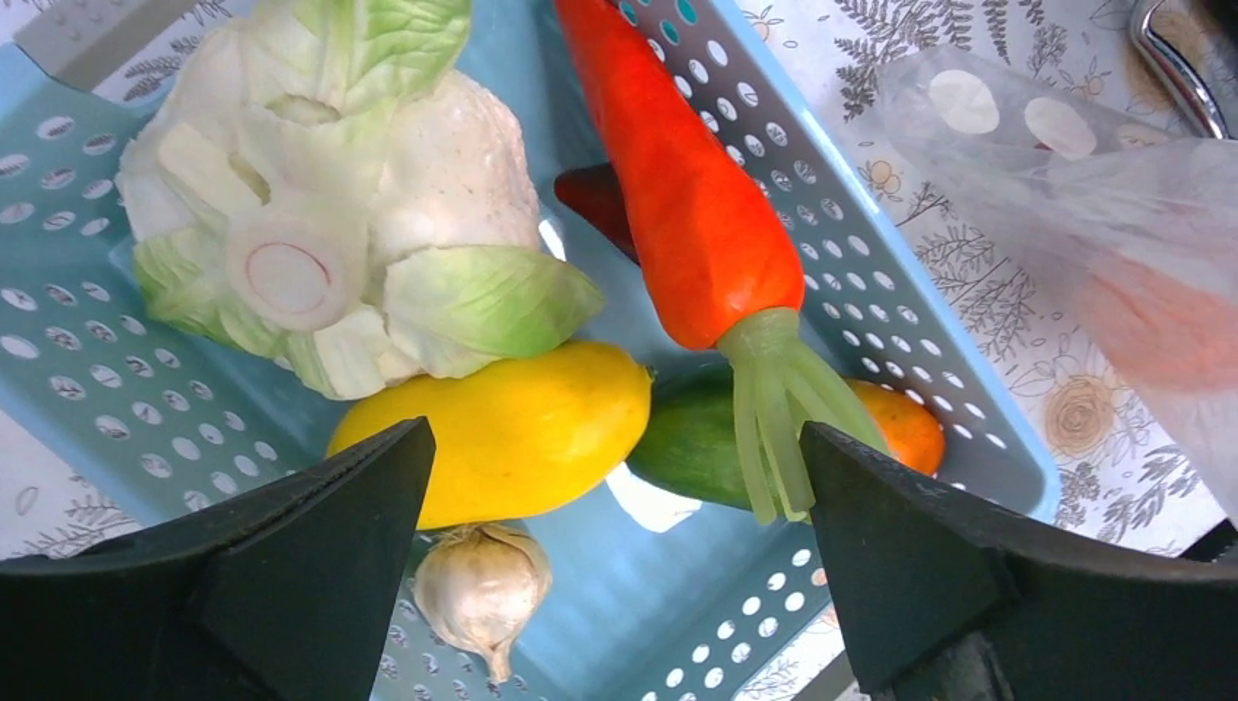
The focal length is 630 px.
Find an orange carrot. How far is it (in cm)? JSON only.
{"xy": [716, 249], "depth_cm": 16.3}
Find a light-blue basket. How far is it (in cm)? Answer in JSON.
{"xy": [178, 419], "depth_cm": 20.5}
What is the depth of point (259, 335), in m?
0.183
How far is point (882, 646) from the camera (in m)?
0.103
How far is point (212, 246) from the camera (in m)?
0.163
